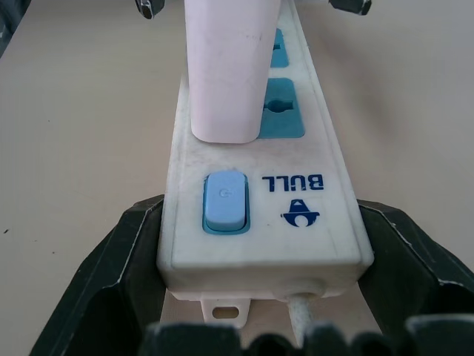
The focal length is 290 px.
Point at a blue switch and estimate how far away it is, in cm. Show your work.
Position in the image: (224, 194)
Endpoints: (204, 200), (245, 200)
Size in pixels = 245 - 204 = 41 px
Real size ≈ 1.1 cm
Depth = focal length × real size / size in pixels = 290 × 1.1 / 41 = 7.8 cm
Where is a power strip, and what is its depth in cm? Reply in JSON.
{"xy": [304, 244], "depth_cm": 7.6}
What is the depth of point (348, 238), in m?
0.08
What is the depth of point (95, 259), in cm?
6.4
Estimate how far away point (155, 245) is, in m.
0.08
